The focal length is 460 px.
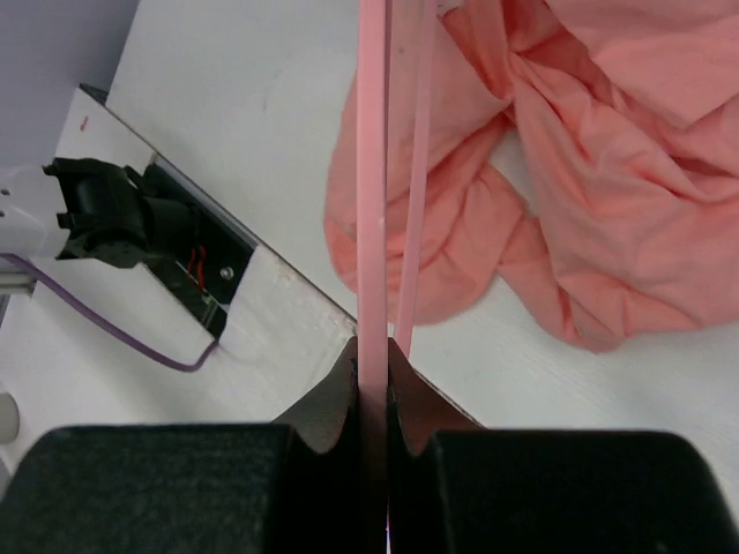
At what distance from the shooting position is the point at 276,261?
450mm

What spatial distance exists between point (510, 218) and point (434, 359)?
5.08 inches

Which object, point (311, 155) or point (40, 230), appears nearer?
point (40, 230)

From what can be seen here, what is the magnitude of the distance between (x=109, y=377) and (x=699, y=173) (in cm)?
65.9

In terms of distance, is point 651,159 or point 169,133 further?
point 169,133

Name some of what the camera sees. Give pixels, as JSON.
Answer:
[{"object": "pink hanger", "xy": [372, 172]}]

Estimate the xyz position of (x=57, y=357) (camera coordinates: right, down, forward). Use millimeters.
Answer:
(-465, 105, 649)

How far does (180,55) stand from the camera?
20.54 inches

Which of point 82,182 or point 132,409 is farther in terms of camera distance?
point 132,409

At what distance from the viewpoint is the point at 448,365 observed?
372 mm

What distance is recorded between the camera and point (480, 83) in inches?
11.50

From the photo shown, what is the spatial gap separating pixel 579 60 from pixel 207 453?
0.321 metres

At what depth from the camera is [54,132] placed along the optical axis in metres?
0.620

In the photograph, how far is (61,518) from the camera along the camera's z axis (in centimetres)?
3.0

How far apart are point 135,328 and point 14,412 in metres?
0.330

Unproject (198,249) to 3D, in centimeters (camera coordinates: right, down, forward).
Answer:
(-19.8, -3.8, 49.6)

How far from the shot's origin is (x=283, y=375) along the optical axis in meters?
0.451

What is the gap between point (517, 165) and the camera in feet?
1.116
